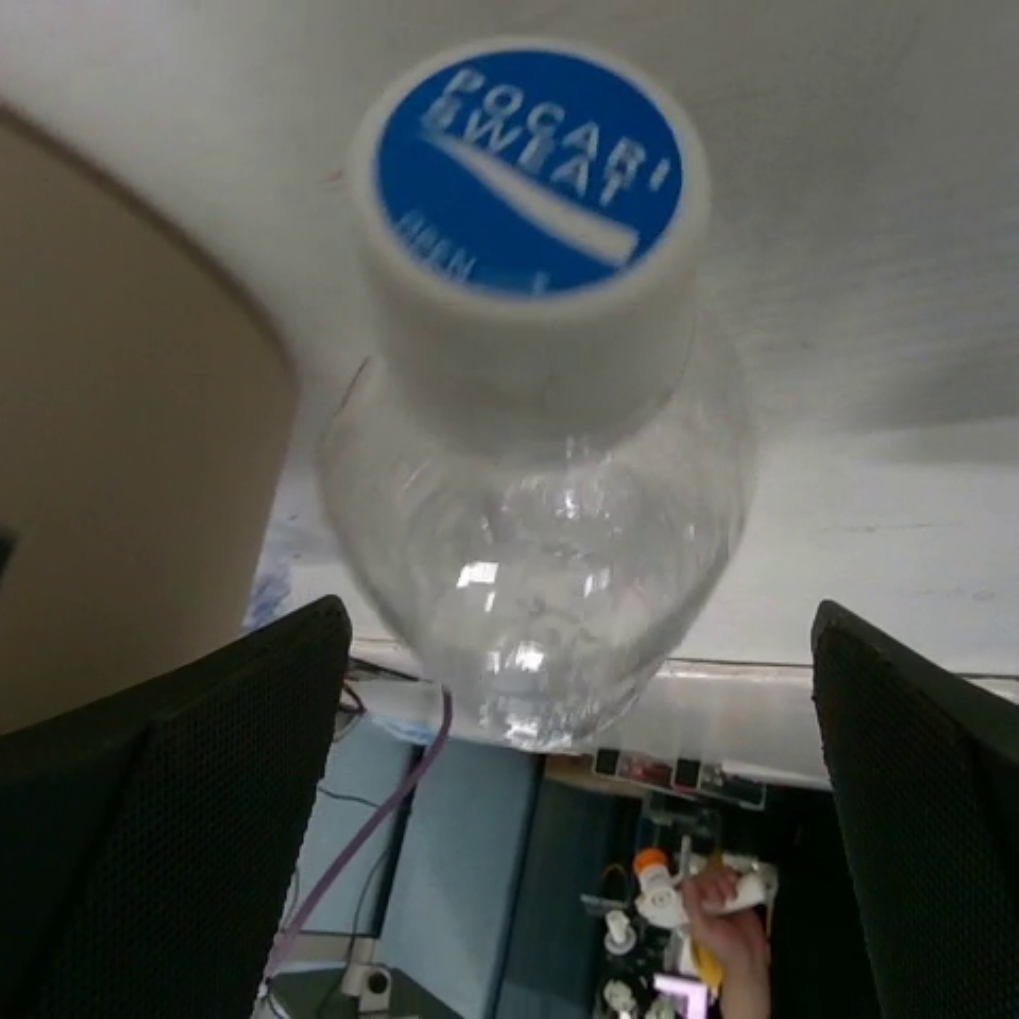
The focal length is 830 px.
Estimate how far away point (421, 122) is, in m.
0.067
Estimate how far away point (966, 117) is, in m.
0.092
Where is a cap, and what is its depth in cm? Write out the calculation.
Position in the image: (525, 192)
Opposite edges: (368, 264), (708, 208)
Size in the image = √((708 − 368)² + (264 − 208)²) = 345 px
True size ≈ 2.7 cm
Depth = focal length × true size / size in the image = 830 × 2.7 / 345 = 6.5 cm
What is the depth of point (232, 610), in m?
0.166
